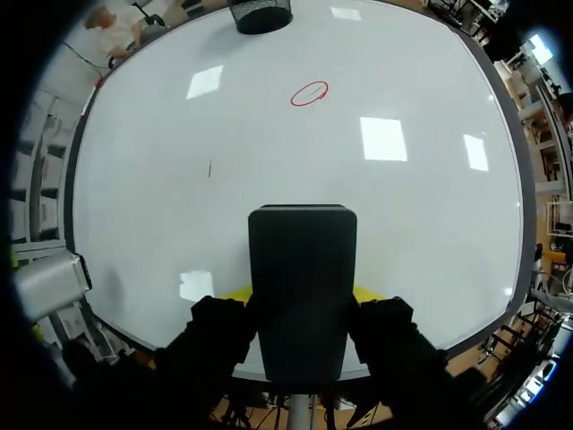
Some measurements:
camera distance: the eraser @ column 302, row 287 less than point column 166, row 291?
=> yes
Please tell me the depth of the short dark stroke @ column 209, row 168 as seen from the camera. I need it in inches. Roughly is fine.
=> 6 in
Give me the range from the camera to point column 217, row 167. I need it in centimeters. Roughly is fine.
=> 16 cm
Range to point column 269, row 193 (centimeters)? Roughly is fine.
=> 16 cm
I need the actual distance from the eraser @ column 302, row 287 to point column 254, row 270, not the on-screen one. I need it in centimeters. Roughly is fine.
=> 2 cm
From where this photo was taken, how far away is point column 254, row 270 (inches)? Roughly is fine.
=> 3 in
